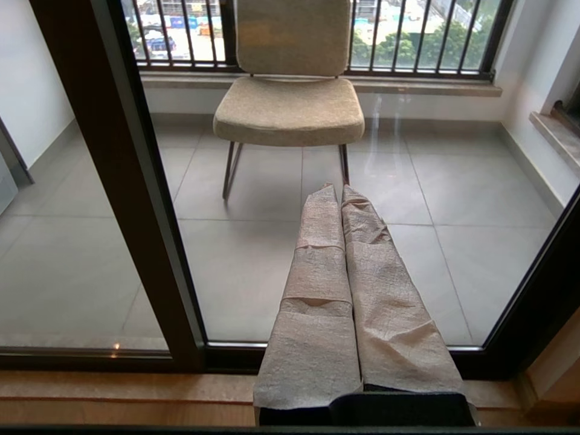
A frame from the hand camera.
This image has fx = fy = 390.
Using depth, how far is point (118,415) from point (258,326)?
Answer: 44.2 cm
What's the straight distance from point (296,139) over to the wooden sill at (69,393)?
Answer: 105.7 cm
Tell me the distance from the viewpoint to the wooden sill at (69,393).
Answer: 109.6 cm
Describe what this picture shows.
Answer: Two wrapped gripper fingers point toward a beige padded chair on a grey tiled balcony with a dark railing, seen past a dark-framed sliding door.
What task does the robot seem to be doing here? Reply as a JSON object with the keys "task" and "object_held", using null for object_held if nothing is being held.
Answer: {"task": "unclear; possibly moving through or facing a doorway", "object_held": null}
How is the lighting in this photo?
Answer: Daylight from outside, with a darker foreground
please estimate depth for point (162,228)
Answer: 78.9 cm
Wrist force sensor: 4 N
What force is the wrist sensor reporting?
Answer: 4 N
